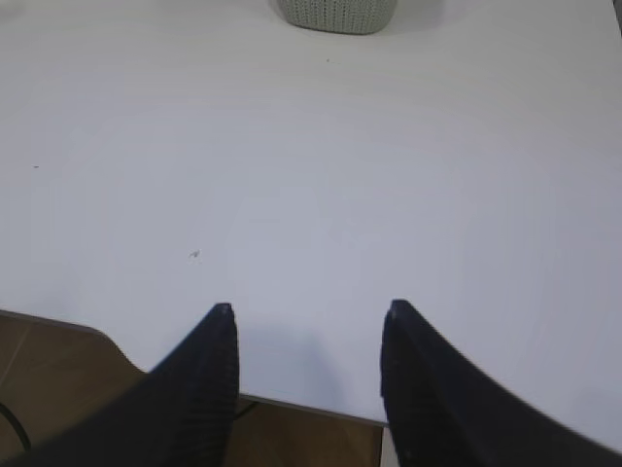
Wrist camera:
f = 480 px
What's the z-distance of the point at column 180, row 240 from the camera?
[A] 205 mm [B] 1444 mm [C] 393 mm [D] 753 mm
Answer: [C]
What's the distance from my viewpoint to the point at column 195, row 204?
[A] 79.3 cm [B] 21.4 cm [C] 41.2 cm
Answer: [C]
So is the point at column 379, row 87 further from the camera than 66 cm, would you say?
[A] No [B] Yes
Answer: [A]
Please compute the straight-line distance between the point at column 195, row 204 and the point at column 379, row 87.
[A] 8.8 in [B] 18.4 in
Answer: [A]
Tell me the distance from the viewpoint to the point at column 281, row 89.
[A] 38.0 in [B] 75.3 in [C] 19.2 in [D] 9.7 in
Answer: [C]
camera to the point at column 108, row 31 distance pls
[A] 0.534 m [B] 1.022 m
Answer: [A]
